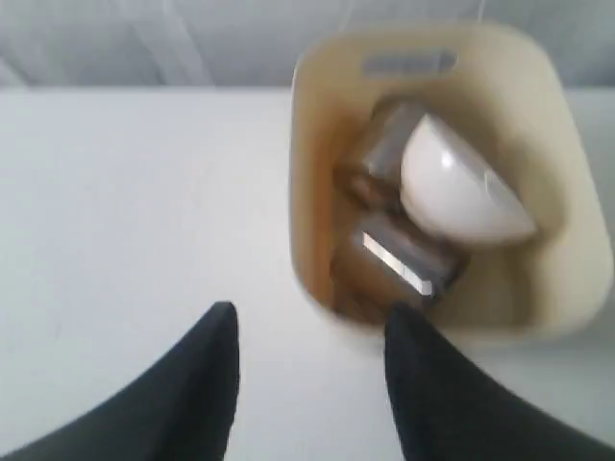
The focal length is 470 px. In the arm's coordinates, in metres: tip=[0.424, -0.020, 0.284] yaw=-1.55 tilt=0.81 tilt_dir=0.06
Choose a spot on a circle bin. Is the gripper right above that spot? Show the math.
Circle bin: at (481, 76)
Going straight down, the gripper lands at: (320, 406)
Gap right in the picture ~ 0.132 m
Gap up in the picture ~ 0.239 m
Picture right, in the arm's axes = (cos(yaw), sin(yaw)) = (cos(-1.55), sin(-1.55)) = (0.021, -1.000)
Picture up, in the arm's axes = (-sin(yaw), cos(yaw)) = (1.000, 0.021)
Move = gap right * picture right + gap up * picture up = 0.132 * (0.021, -1.000) + 0.239 * (1.000, 0.021) = (0.242, -0.127) m
New position = tip + move = (0.424, -0.020) + (0.242, -0.127) = (0.666, -0.147) m
Distance to move = sqrt(0.242**2 + (-0.127)**2) = 0.273 m
Lined up (within 0.02 m)? 0.273 >= 0.02, so no
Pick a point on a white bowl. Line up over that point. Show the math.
White bowl: at (455, 197)
Going straight down, the gripper lands at: (320, 406)
Gap right in the picture ~ 0.091 m
Gap up in the picture ~ 0.120 m
Picture right, in the arm's axes = (cos(yaw), sin(yaw)) = (cos(-1.55), sin(-1.55)) = (0.021, -1.000)
Picture up, in the arm's axes = (-sin(yaw), cos(yaw)) = (1.000, 0.021)
Move = gap right * picture right + gap up * picture up = 0.091 * (0.021, -1.000) + 0.120 * (1.000, 0.021) = (0.122, -0.088) m
New position = tip + move = (0.424, -0.020) + (0.122, -0.088) = (0.546, -0.108) m
Distance to move = sqrt(0.122**2 + (-0.088)**2) = 0.150 m
Lined up before moving (within 0.02 m)? 0.150 >= 0.02, so no
